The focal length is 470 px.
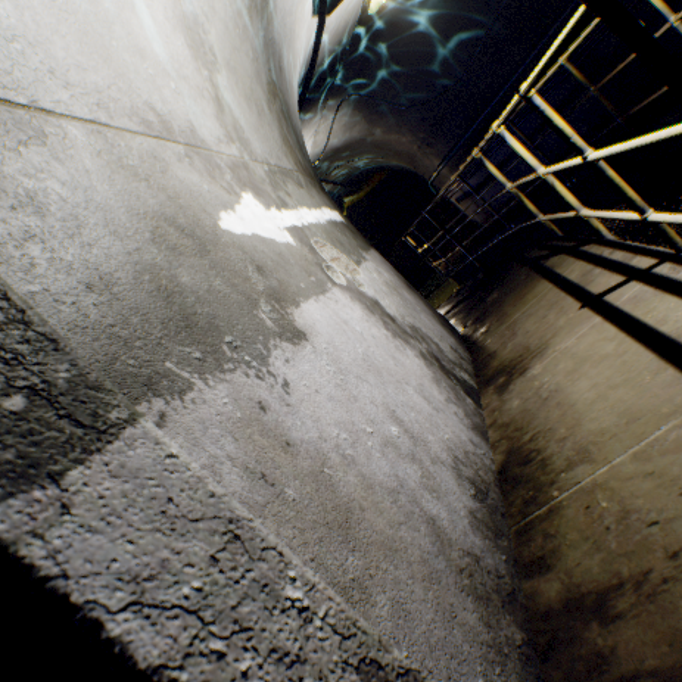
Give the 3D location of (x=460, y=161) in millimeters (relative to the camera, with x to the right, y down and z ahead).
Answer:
(2349, -3539, 9833)

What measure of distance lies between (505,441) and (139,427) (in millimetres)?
2337

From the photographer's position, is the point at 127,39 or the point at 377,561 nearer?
the point at 377,561

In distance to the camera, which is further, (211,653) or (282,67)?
(282,67)

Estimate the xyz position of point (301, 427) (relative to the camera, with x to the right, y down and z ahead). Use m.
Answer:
(-0.12, 0.26, 1.39)

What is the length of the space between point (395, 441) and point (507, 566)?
23.8 inches

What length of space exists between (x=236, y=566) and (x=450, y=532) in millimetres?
1176

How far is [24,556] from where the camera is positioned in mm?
421

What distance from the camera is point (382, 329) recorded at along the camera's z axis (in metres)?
2.86

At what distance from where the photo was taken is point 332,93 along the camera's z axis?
8567 mm

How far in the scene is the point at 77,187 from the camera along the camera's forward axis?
137cm

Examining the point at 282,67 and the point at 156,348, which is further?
the point at 282,67

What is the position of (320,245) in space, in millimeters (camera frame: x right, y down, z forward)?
(-146, -628, 3206)

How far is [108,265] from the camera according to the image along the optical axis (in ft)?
4.07

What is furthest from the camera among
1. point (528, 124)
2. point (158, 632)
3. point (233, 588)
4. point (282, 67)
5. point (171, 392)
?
point (528, 124)

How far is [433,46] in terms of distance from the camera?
8.13 m

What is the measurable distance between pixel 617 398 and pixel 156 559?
2141mm

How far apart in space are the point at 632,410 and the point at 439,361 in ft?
4.76

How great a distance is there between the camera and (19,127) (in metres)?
1.32

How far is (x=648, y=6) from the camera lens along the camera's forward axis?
6.18m

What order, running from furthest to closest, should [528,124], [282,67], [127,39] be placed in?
[528,124], [282,67], [127,39]

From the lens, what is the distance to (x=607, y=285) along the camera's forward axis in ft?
10.4

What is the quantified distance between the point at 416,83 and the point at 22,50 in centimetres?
848
